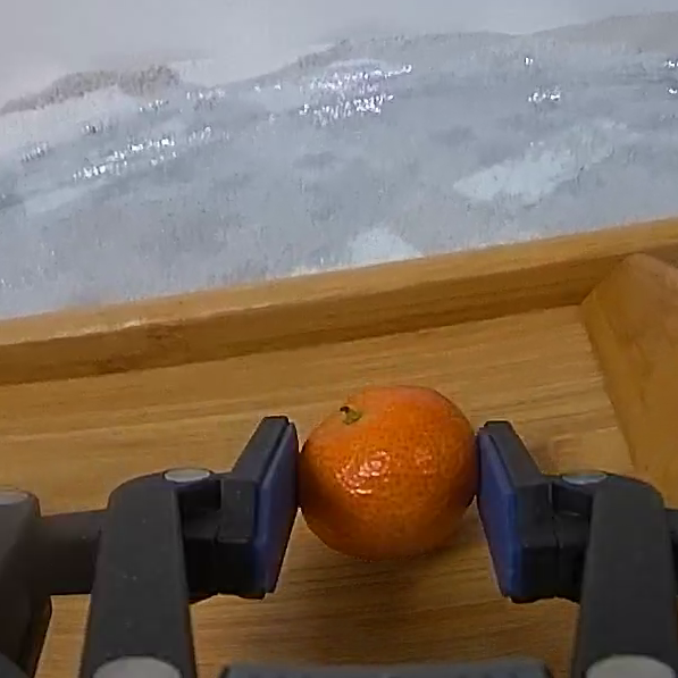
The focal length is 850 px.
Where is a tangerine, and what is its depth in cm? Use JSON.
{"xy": [387, 474], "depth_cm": 13.0}
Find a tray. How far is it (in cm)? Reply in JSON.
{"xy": [596, 341], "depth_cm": 21.3}
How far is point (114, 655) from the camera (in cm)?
6.0
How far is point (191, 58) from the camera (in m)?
0.55
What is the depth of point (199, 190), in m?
0.35
